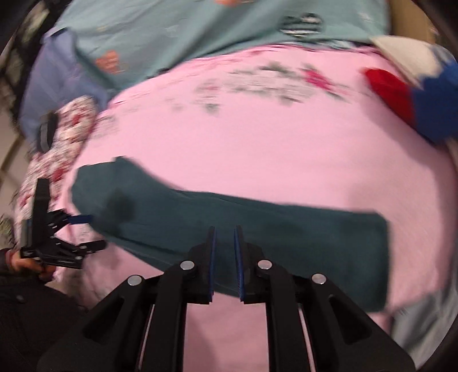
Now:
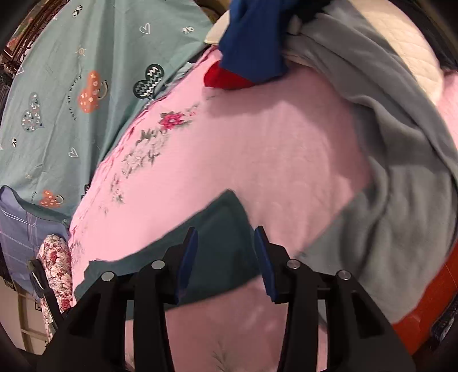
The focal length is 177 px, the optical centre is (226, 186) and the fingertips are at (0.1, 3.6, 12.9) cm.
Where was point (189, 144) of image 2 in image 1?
[340, 120]
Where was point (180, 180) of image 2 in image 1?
[321, 152]
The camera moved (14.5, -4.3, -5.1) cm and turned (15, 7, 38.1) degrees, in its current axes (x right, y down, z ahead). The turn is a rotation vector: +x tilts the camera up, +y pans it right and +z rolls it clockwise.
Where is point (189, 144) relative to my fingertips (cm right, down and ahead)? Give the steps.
Match in image 1: (340, 120)
Lens distortion: too large to triangulate
Estimated depth ≈ 33.5 cm
Right of the camera ≈ -7.3 cm
Down from the camera ≈ -8.4 cm
Offset = (right, down, depth) - fingertips = (-7.3, -8.4, 33.5) - (0.1, 3.6, 12.9) = (-7.4, -12.0, 20.6) cm
Between the fingers? no
